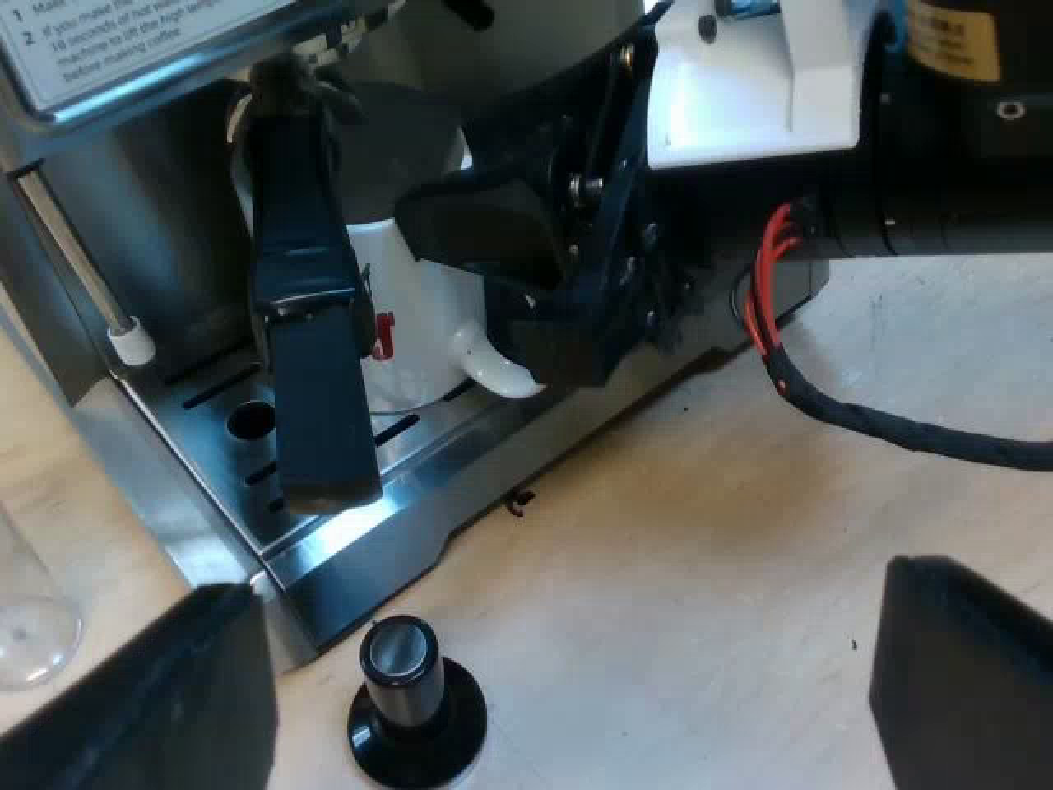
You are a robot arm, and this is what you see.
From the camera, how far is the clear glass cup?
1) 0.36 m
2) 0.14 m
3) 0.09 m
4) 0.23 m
1
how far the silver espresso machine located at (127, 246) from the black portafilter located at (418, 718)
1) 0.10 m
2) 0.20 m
2
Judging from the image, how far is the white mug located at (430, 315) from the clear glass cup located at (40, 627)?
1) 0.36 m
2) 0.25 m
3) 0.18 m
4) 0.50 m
3
